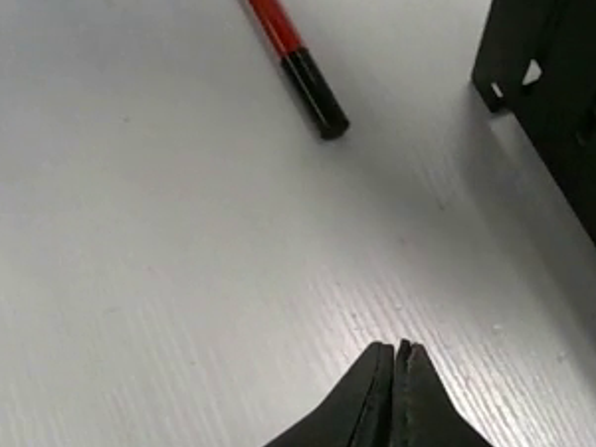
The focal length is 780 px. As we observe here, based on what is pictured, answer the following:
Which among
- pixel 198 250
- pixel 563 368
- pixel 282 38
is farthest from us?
pixel 282 38

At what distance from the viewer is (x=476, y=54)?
1.102 ft

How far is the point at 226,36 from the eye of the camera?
1.128 ft

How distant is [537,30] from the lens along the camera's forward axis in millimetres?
261

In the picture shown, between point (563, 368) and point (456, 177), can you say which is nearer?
point (563, 368)

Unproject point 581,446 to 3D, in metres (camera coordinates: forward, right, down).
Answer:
(0.270, 0.104, 0.082)

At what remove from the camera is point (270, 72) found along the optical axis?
1.103 ft

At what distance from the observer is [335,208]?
12.27 inches

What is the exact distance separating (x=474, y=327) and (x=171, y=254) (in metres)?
0.12

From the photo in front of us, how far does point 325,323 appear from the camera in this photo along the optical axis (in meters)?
0.29

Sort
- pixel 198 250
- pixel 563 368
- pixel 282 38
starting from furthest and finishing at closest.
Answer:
pixel 282 38, pixel 198 250, pixel 563 368

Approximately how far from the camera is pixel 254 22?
34.6cm

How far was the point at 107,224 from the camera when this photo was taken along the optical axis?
31.3cm

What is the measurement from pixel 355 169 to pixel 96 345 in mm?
119

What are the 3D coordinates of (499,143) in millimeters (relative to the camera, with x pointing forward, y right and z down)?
(319, 85, -34)

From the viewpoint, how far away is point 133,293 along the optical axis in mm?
302

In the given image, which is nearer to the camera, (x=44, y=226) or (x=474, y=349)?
(x=474, y=349)

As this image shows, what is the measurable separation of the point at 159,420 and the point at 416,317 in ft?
0.33

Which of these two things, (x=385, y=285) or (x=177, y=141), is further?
(x=177, y=141)

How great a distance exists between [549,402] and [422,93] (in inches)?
5.47

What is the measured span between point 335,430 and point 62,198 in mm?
242

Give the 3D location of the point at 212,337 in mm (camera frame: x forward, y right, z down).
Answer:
(294, -31, 42)

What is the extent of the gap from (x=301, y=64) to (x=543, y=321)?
0.14 m
